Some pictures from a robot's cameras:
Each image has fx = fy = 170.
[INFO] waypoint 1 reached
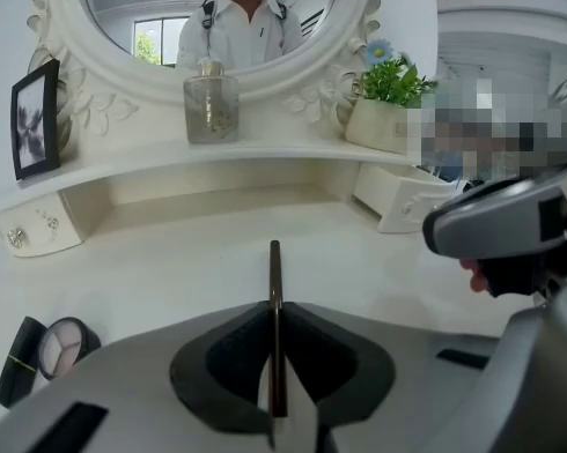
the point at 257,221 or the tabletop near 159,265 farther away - the point at 257,221
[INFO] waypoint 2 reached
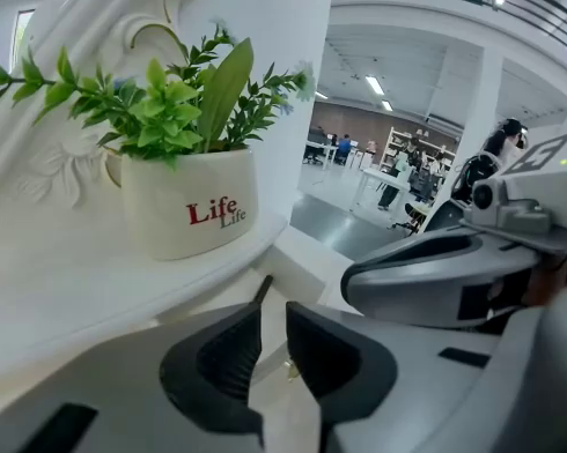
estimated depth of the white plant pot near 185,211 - 4.1 inches
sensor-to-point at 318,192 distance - 124.4 inches
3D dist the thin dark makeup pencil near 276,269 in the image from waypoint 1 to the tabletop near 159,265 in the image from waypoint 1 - 4.5 inches
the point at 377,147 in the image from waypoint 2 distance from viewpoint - 172.3 inches
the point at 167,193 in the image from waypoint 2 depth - 3.7 inches
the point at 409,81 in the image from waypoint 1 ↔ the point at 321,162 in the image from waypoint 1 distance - 7.8 inches
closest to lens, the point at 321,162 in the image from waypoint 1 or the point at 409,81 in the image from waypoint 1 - the point at 409,81 in the image from waypoint 1
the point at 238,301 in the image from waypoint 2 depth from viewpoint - 7.4 inches
